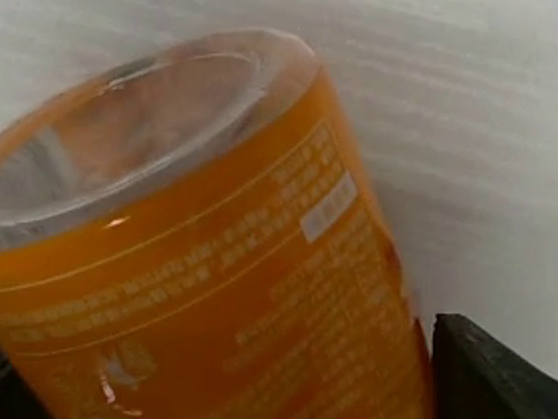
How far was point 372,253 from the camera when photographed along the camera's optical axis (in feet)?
0.37

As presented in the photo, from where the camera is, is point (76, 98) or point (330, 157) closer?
point (330, 157)

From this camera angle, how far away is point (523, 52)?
0.15 m

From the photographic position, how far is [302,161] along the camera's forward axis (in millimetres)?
101

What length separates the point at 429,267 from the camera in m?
0.16

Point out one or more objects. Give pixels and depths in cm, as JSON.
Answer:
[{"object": "orange bottle", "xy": [199, 338], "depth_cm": 9.8}]

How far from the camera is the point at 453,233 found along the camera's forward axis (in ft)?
0.52

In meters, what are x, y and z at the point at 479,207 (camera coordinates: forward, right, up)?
(0.158, 0.041, 0.000)

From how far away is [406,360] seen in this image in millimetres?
121

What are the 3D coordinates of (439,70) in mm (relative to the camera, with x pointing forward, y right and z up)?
(149, 30, 26)

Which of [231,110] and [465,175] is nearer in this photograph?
[231,110]

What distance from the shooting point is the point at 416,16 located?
0.14 m

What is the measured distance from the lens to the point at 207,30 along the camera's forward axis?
5.78 inches

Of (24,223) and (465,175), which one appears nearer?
(24,223)

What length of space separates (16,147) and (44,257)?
0.117ft

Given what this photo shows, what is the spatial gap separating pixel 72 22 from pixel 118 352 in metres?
0.07

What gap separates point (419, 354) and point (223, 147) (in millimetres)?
53

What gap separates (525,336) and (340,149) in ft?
0.27
